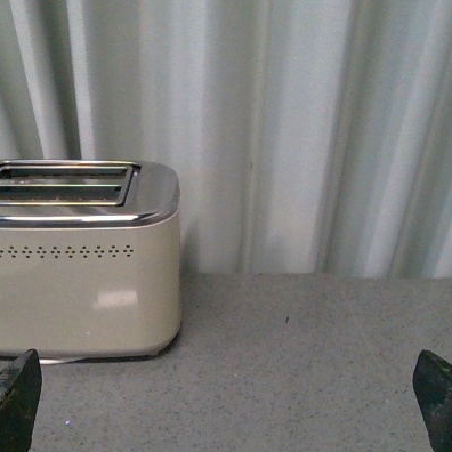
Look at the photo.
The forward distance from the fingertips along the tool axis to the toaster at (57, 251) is 29.0 centimeters.
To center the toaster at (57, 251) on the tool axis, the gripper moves 12.3 centimeters to the left and 13.3 centimeters down.
